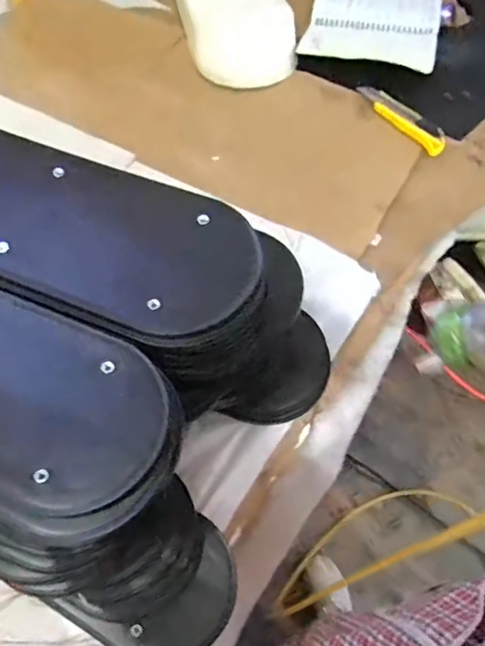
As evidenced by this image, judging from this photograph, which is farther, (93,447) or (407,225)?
(407,225)

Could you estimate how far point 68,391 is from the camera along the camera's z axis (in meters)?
0.447

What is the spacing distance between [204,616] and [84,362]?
0.293 metres

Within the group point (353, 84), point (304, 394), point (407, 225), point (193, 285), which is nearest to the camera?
point (193, 285)

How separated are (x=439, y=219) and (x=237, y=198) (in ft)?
0.930

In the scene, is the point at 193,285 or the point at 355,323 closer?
the point at 193,285

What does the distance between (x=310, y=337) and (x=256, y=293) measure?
0.543 feet

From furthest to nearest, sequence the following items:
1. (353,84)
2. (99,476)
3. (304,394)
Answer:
(353,84) → (304,394) → (99,476)

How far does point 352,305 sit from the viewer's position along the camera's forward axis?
68.8cm

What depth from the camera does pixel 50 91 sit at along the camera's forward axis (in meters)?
0.874

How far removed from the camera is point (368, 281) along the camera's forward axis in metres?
0.715

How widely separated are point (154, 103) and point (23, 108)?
0.203 meters

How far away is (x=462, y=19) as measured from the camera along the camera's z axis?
0.921 metres

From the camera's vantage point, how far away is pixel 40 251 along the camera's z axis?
51.3cm

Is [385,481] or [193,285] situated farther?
[385,481]

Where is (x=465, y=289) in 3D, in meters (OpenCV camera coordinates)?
(0.511, -0.075, 1.302)

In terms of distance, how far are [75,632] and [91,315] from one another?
1.046 ft

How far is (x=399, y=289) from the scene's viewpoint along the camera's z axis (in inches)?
28.88

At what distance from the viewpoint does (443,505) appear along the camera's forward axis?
126.9cm

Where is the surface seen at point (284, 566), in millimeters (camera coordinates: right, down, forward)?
(90, 527, 1174)

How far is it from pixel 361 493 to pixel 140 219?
1.009m

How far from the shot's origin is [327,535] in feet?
4.036

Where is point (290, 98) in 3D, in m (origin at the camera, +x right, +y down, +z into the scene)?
(0.069, -0.320, 0.820)
